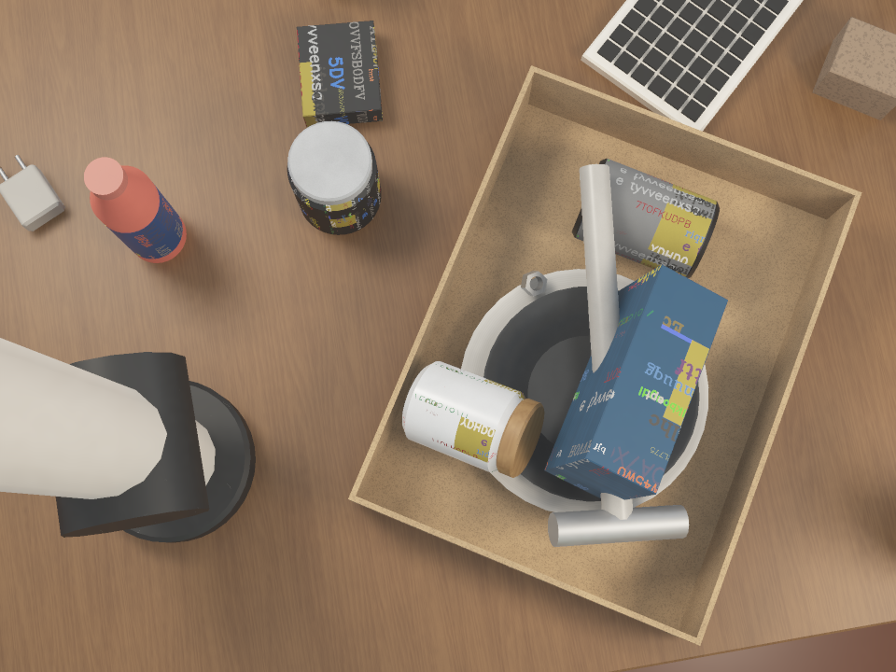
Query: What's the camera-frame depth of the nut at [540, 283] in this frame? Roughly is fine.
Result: 99 cm
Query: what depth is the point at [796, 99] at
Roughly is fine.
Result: 105 cm
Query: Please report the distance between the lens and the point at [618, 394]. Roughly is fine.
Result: 86 cm
